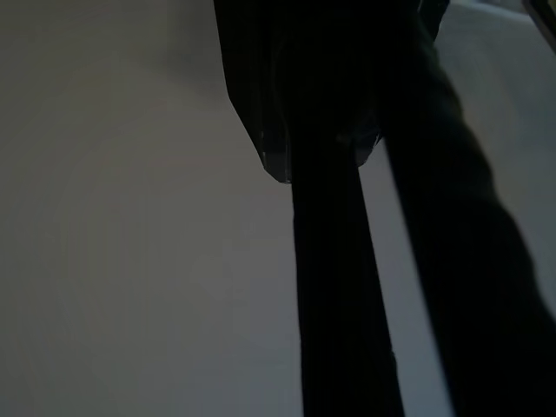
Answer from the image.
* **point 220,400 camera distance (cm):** 32.0
